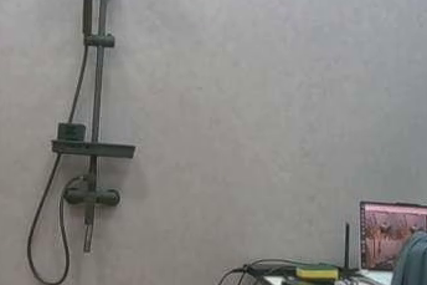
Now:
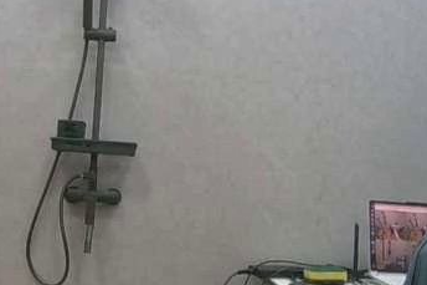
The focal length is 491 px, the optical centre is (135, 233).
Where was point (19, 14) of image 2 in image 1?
[20, 20]
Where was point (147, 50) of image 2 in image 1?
[144, 56]
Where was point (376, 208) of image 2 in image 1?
[367, 209]
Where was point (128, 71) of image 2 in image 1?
[126, 76]
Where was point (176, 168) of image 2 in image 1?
[173, 170]
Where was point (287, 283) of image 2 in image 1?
[280, 281]
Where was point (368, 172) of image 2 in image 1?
[359, 174]
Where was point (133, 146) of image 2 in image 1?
[131, 148]
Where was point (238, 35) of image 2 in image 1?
[233, 41]
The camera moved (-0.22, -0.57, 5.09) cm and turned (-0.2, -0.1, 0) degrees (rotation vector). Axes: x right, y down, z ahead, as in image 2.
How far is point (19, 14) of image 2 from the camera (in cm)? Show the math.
Match in image 1: (20, 20)
Lens distortion: small
With the camera's turn undone = (20, 20) rotated by (0.2, 0.1, 0) degrees = (21, 18)
Parallax in y = 18 - 14 = 4 px, too small to triangulate
Depth by eye: about 163.5 cm
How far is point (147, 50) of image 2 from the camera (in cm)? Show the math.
Match in image 1: (144, 56)
Lens distortion: small
With the camera's turn undone = (144, 56) rotated by (0.2, 0.1, 0) degrees = (145, 54)
Parallax in y = 54 - 50 = 4 px, too small to triangulate
Depth by eye: about 165.9 cm
